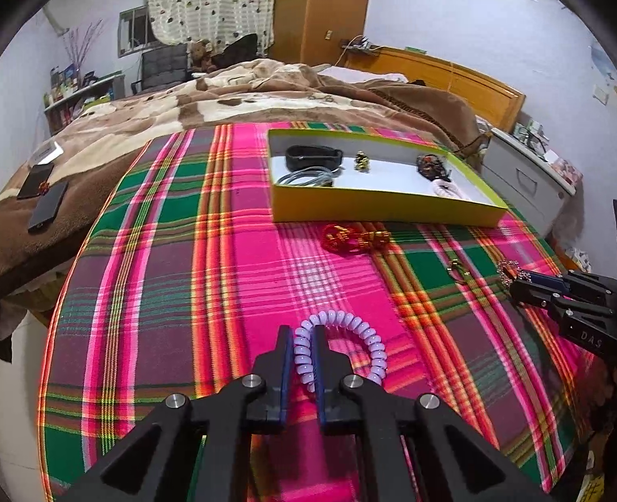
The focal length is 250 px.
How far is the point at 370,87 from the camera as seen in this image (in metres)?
0.93

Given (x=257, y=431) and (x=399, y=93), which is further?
(x=399, y=93)

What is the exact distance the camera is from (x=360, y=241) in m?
0.19

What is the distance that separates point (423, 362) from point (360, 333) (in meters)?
0.04

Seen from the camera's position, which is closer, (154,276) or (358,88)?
(154,276)

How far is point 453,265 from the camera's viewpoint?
192 millimetres

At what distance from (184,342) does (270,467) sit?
0.08 meters

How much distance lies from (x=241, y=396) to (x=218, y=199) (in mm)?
188

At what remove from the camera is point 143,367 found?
0.338 feet

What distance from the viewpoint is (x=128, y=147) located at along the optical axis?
0.44m

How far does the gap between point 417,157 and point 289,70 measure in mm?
1177

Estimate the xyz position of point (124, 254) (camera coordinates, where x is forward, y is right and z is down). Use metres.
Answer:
(0.157, -0.145, 0.000)

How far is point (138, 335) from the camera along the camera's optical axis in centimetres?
11.6

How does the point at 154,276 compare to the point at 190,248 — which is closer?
the point at 154,276

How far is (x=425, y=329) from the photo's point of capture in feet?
0.47

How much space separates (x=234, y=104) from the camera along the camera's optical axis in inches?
26.21

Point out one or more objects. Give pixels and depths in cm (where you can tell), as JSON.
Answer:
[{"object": "brown blanket", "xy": [226, 102], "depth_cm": 67.3}, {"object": "purple spiral hair tie", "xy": [346, 329]}]

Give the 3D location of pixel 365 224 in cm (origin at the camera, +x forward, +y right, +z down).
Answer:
(21.2, 5.0, -2.3)
